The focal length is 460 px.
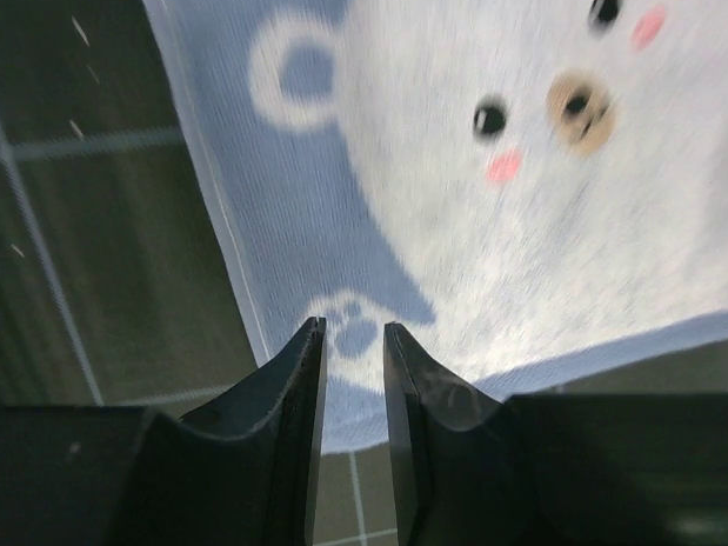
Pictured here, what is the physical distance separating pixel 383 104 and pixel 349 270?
0.066 m

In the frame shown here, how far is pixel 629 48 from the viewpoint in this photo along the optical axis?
0.574ft

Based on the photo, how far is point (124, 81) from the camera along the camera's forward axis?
0.155m

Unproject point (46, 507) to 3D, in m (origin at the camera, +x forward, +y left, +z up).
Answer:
(0.030, 0.021, -0.015)

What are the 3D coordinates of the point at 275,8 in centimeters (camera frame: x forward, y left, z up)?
(15.3, 2.9, 8.8)

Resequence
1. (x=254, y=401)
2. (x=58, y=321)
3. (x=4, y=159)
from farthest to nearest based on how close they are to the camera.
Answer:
(x=58, y=321)
(x=4, y=159)
(x=254, y=401)

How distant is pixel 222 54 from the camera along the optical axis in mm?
156

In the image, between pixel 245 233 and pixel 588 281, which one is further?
pixel 588 281

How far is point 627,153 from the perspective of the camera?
18.8cm

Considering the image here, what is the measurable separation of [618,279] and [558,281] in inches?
1.17

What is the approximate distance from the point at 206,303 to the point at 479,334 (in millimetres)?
119

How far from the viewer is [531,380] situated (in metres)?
0.225

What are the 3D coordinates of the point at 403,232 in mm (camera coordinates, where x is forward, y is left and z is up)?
(188, -16, 16)

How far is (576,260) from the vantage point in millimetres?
203

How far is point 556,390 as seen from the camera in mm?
230

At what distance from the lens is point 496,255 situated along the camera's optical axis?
0.641 feet

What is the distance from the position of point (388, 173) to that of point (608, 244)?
10.4cm

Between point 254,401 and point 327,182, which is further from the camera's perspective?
point 327,182

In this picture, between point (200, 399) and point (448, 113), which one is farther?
point (200, 399)

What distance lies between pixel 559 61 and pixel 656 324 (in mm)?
136

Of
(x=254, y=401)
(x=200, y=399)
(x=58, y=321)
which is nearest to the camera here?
(x=254, y=401)

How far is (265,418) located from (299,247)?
117mm

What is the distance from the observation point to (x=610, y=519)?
29 mm
